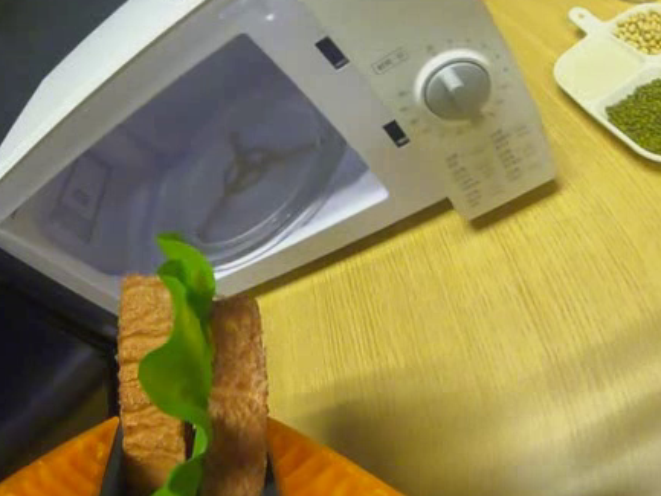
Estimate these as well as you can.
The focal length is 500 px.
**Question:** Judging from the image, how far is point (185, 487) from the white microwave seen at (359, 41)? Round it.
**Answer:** 22 centimetres.

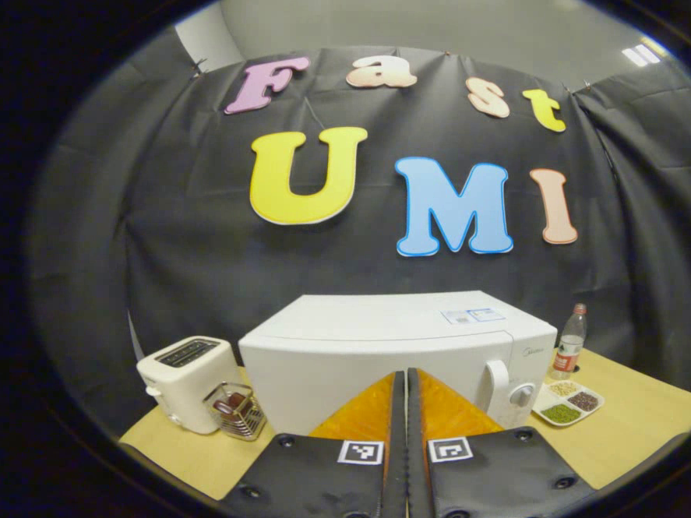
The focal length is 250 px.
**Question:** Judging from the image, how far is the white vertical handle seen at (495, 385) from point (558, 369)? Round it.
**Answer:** 41 centimetres.

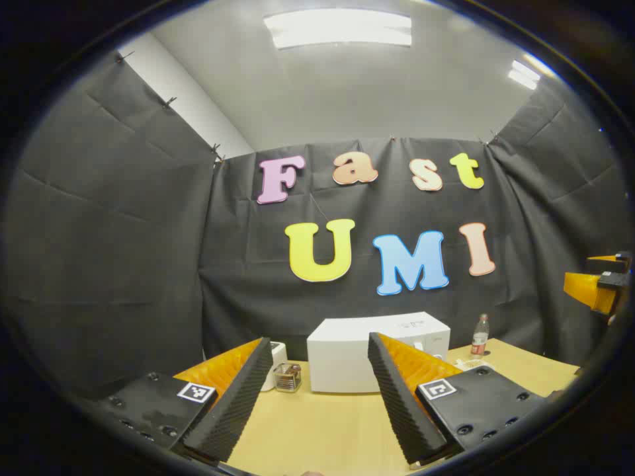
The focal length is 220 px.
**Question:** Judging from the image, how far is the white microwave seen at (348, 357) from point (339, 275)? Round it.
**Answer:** 48 centimetres.

